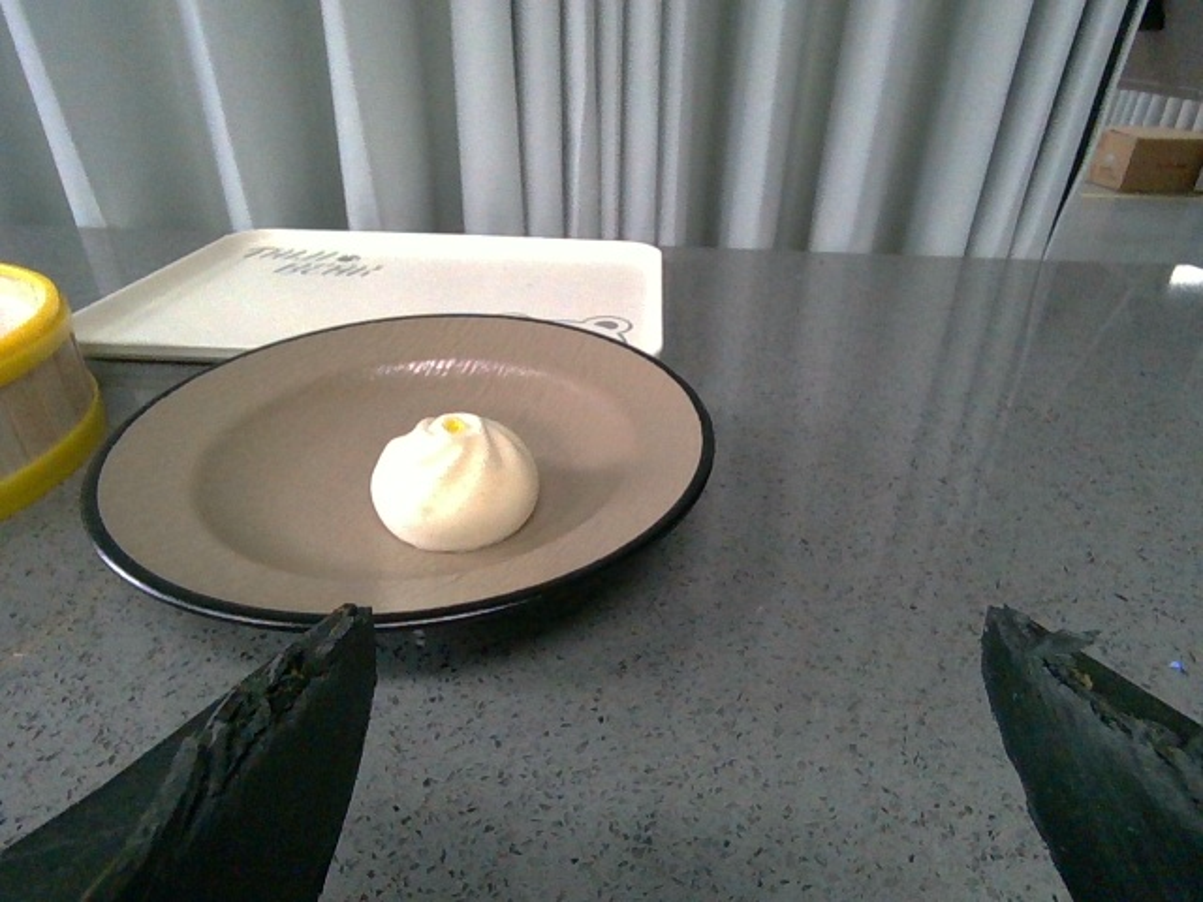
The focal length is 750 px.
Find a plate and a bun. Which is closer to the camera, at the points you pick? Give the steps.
Plate: pixel (228, 510), depth ≈ 27.0 cm
Bun: pixel (455, 482), depth ≈ 24.6 cm
Compare the depths: 24.6 < 27.0
Answer: bun
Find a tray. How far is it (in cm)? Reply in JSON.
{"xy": [378, 282], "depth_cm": 59.8}
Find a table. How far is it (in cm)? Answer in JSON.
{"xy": [903, 472], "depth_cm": 35.6}
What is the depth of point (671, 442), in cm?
28.4
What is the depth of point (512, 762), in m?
0.21
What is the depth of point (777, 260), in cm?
67.4
